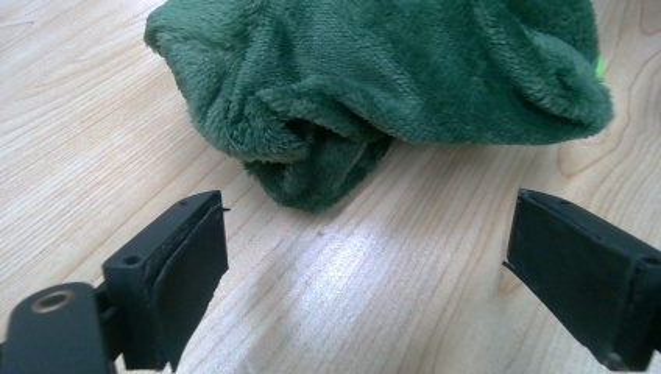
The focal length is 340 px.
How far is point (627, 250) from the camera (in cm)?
6.1
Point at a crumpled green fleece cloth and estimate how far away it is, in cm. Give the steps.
Location: (381, 77)
Edges: (189, 105), (611, 105)
Span in pixels = 611 - 189 = 422 px
True span ~ 12.7 cm
Depth = focal length * true span / span in pixels = 340 * 12.7 / 422 = 10.2 cm
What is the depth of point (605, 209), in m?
0.127
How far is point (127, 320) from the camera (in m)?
0.061
